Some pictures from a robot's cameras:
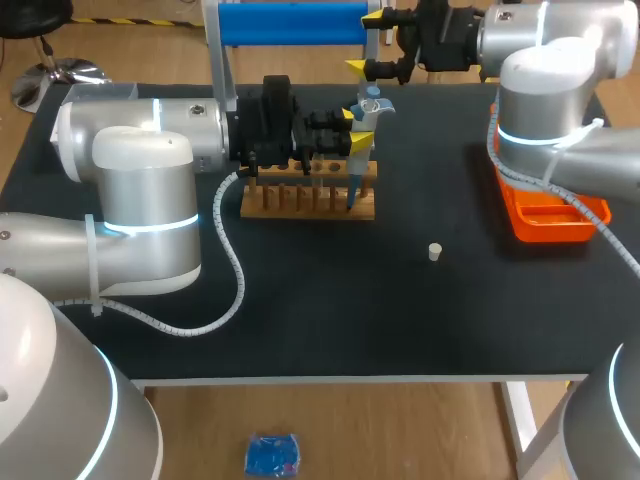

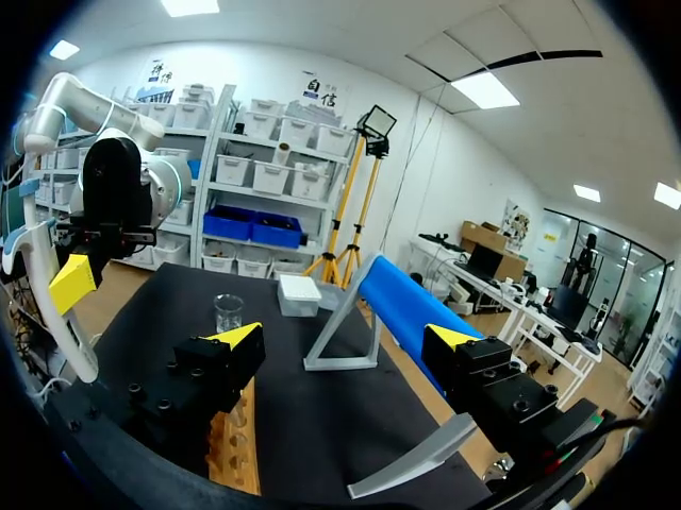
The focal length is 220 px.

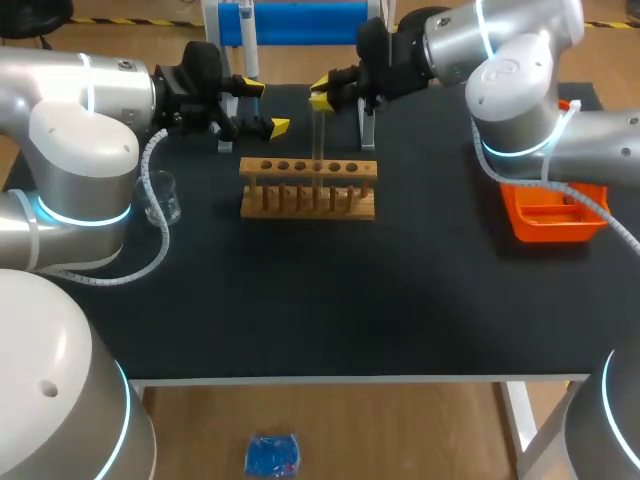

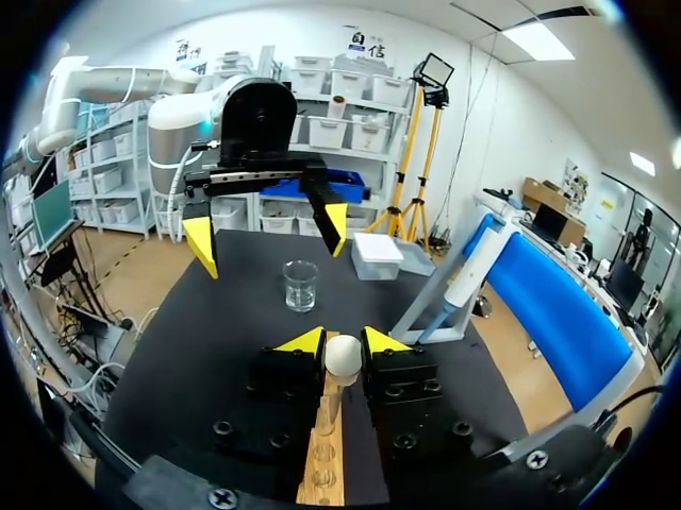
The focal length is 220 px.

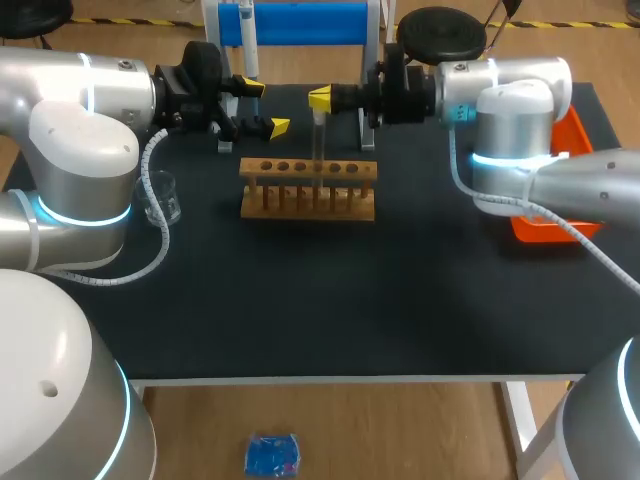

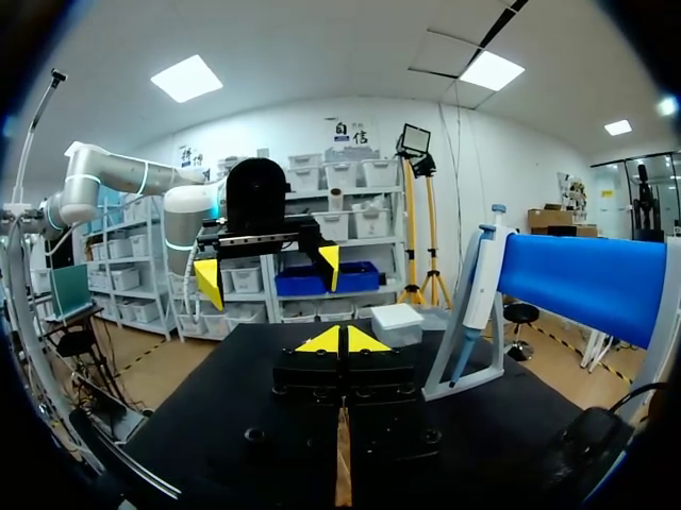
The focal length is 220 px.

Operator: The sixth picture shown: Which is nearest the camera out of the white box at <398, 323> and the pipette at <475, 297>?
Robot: The pipette
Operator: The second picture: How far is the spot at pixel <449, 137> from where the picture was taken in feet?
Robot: 8.5 ft
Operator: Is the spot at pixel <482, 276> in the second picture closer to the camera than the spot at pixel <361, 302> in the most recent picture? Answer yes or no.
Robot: Yes
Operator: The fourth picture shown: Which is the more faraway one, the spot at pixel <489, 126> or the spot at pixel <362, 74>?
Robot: The spot at pixel <489, 126>
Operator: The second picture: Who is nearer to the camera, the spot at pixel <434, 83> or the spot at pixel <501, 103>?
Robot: The spot at pixel <501, 103>
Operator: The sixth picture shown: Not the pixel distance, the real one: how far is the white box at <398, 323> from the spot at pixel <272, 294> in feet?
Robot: 5.1 ft
